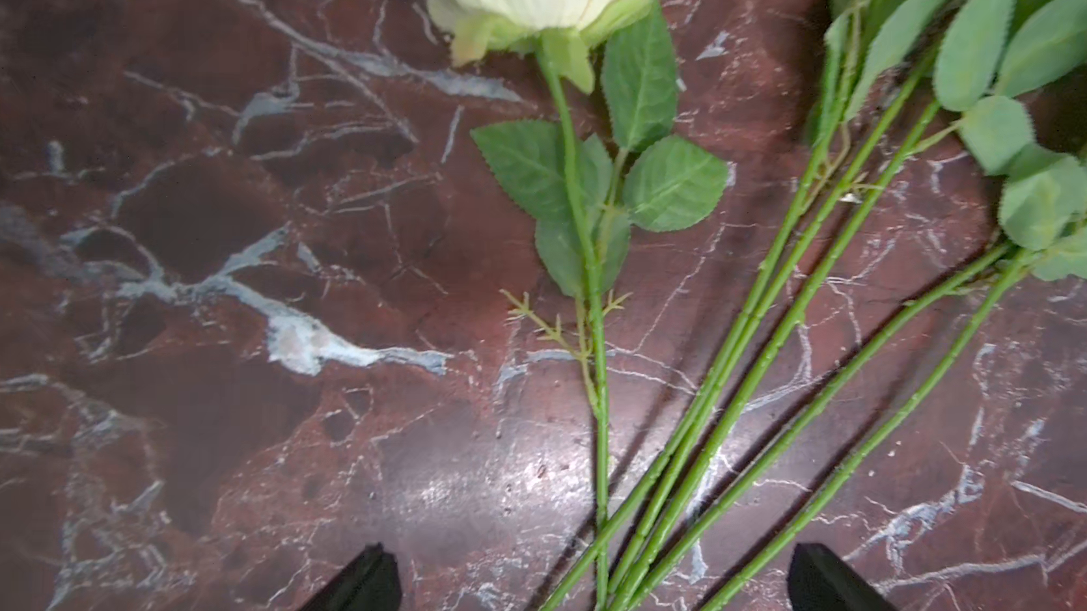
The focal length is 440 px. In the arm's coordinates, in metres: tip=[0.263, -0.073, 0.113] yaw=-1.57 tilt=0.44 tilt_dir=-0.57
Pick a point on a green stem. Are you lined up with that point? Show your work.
Green stem: at (1021, 261)
Going straight down, the gripper lands at: (537, 413)
Gap right in the image ≈ 0.248 m
Gap up in the image ≈ 0.060 m
Image right, in the arm's axes = (cos(yaw), sin(yaw)) = (cos(-1.57), sin(-1.57)) = (0.001, -1.000)
Image up, in the arm's axes = (-sin(yaw), cos(yaw)) = (1.000, 0.001)
Move = gap right · image right + gap up · image up = 0.248 · (0.001, -1.000) + 0.060 · (1.000, 0.001) = (0.060, -0.248) m
Goal = tip + move = (0.263, -0.073) + (0.060, -0.248) = (0.323, -0.321) m
Length of the move = √(0.060² + (-0.248)²) = 0.255 m
Lined up (within 0.02 m)? 0.255 ≥ 0.02, so no
